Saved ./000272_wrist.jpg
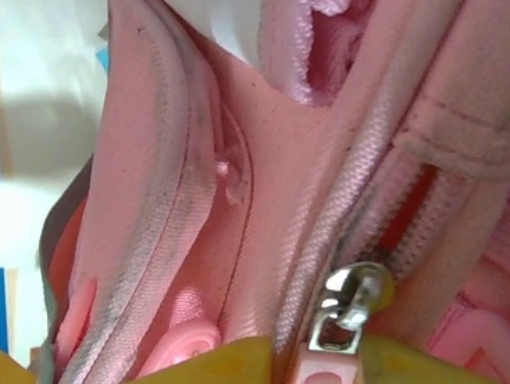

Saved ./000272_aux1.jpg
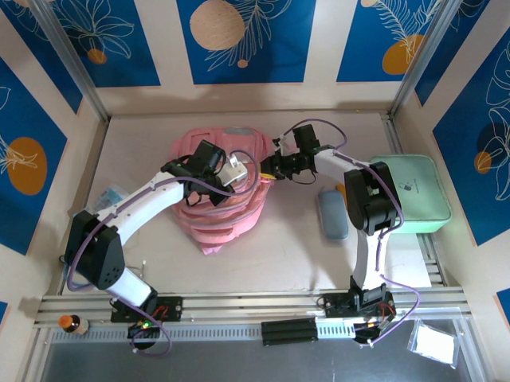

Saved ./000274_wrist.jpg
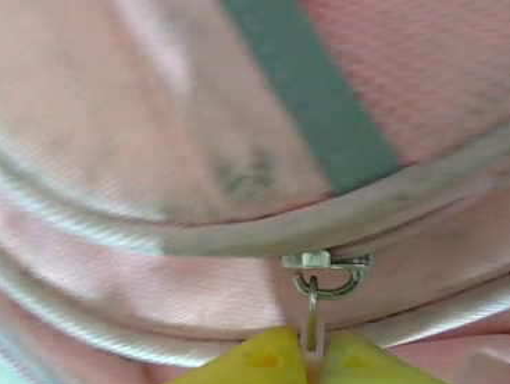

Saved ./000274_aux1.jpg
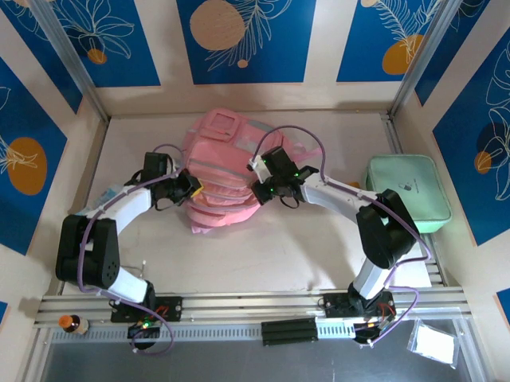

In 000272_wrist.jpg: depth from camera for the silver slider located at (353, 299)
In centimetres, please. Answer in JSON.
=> {"estimate_cm": 8.3}
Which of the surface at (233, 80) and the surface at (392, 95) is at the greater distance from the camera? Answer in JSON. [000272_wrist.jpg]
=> {"estimate": "surface at (233, 80)"}
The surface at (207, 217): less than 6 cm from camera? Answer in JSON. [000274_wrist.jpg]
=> {"estimate": false}
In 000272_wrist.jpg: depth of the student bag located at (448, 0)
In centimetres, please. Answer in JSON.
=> {"estimate_cm": 7.6}
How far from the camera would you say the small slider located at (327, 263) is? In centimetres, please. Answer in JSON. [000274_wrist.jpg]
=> {"estimate_cm": 9.2}
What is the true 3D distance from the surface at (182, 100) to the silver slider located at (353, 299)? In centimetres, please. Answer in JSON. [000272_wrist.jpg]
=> {"estimate_cm": 5.3}
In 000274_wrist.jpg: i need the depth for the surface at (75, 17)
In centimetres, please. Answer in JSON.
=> {"estimate_cm": 9.7}
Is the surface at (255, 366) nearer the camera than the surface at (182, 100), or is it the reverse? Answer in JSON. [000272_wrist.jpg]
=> {"estimate": "surface at (255, 366)"}
